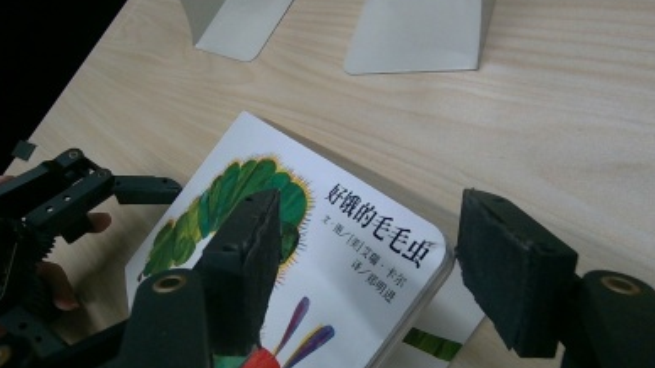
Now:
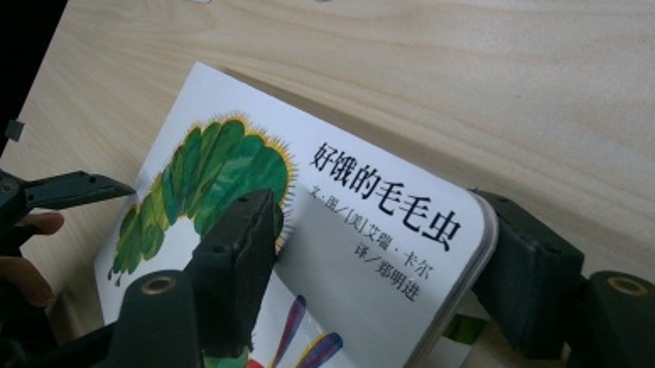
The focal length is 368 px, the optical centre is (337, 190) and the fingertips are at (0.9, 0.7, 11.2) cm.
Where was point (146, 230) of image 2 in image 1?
[179, 241]
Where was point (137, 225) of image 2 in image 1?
[171, 237]
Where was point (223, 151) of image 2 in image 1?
[256, 183]
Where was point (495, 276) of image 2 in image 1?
[490, 275]
